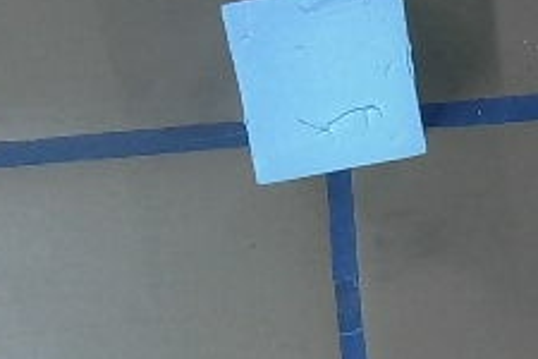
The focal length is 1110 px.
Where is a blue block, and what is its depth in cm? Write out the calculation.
Position in the image: (319, 53)
Edges: (243, 95), (410, 62)
Span in pixels = √((410 - 243)² + (95 - 62)²) = 170 px
True span ≈ 5.6 cm
Depth = focal length × true span / span in pixels = 1110 × 5.6 / 170 = 36.6 cm
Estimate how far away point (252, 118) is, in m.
0.372
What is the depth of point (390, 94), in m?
0.370
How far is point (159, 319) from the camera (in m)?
0.454
